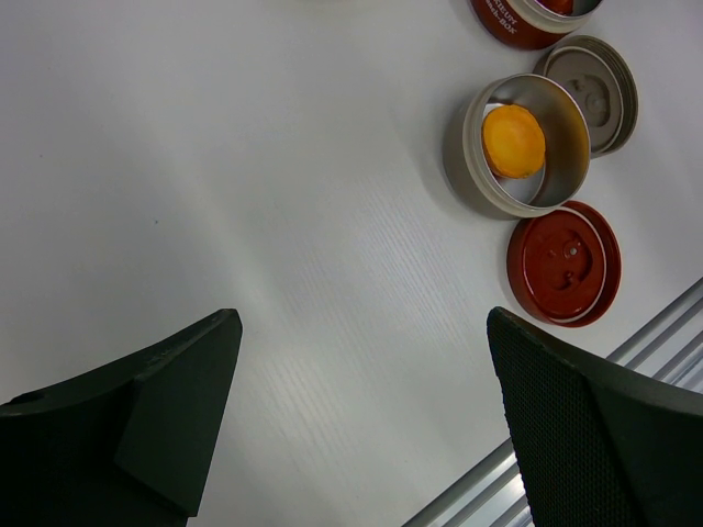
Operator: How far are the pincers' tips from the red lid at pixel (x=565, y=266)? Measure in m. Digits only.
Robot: 0.317
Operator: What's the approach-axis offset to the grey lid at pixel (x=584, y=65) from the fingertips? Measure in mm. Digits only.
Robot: 340
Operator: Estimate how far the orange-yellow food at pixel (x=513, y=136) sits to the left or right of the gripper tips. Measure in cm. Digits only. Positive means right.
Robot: 12.8
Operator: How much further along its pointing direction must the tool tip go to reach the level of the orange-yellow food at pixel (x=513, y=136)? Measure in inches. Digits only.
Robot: 9.1
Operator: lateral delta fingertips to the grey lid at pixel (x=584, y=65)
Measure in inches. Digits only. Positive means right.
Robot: 8.7
